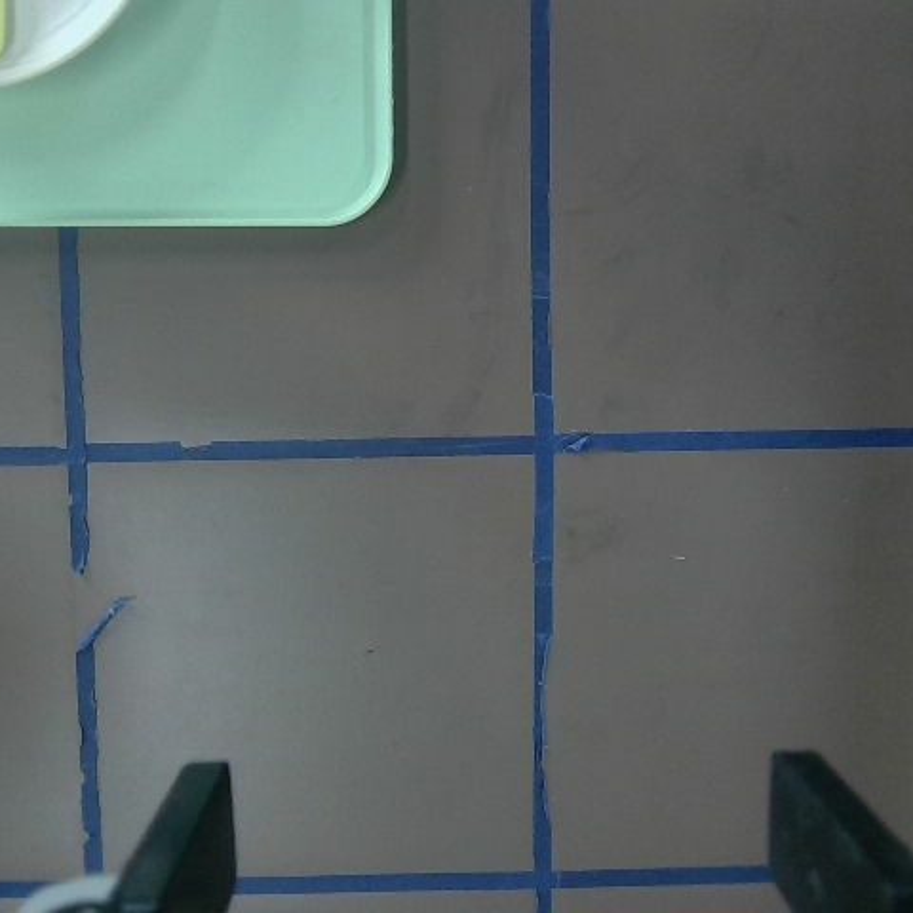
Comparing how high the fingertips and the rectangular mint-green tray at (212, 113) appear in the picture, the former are lower.
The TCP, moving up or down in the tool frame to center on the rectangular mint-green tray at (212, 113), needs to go 201 mm up.
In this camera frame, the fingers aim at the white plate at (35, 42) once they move up.
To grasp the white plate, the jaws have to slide left.
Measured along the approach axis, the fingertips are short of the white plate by 301 mm.
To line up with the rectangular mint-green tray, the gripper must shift left.
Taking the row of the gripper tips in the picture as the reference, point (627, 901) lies below it.
